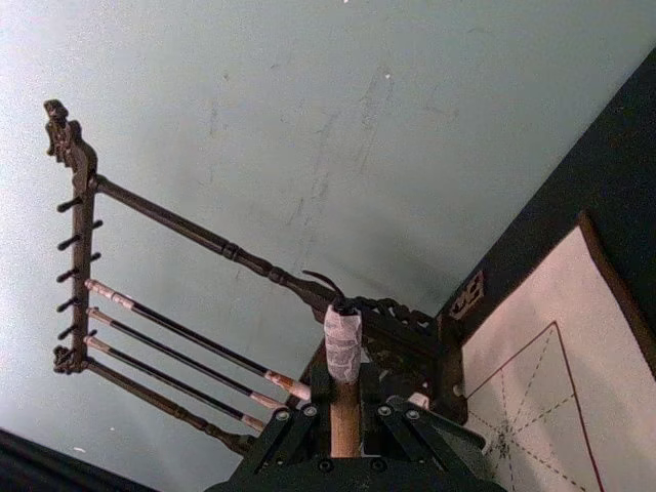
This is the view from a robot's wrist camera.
How far back from the lens is the spot at pixel 84,473?
~92.8 centimeters

which is deeper the spot at pixel 316,175 or the spot at pixel 316,433
the spot at pixel 316,175

how far away is the spot at pixel 398,342 from the camera in this shot
~31.0 centimeters

What's the distance to the spot at pixel 543,178 from the camera position?
~33.3 centimeters

Range to the spot at pixel 76,189?
~32.5 centimeters

How far is the spot at pixel 290,63 from where the picture was taken?
~33.7 centimeters

If I drew a straight line from the spot at pixel 398,342 to the spot at pixel 316,433, how long would it be?
~18.4 centimeters

